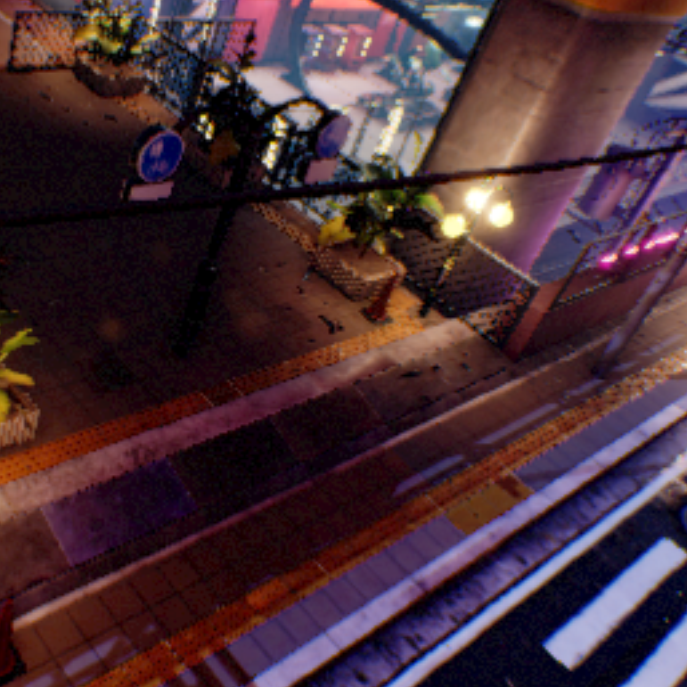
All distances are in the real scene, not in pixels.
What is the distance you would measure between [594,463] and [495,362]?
6.58ft

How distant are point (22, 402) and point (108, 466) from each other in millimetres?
1105

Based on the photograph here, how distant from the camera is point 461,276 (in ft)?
48.4

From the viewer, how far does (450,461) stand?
1129 cm

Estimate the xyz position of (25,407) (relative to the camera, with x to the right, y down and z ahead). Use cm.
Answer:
(-326, 66, 828)

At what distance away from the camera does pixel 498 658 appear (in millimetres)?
9311

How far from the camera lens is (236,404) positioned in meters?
10.2

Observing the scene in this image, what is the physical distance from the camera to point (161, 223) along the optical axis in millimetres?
13032

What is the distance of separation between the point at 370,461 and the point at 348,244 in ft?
14.0

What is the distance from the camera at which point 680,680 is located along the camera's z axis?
10122mm

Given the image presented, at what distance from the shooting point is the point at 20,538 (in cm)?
754

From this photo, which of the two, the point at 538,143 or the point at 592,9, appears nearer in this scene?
the point at 592,9

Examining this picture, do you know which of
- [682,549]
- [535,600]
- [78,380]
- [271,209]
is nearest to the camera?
[78,380]

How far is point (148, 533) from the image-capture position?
841cm

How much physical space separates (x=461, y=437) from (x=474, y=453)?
291mm

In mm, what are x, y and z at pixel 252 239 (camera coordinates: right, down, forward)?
(-1533, -1680, 13663)

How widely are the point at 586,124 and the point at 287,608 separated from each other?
31.2 ft

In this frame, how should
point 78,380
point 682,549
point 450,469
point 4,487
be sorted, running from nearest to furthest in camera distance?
point 4,487 → point 78,380 → point 450,469 → point 682,549

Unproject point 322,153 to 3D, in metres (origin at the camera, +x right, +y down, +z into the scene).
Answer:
(-0.32, -2.22, 10.06)

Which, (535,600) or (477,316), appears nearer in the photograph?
(535,600)

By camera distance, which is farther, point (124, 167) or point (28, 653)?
point (124, 167)

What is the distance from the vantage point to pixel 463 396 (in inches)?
494

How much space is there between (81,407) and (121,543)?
181cm
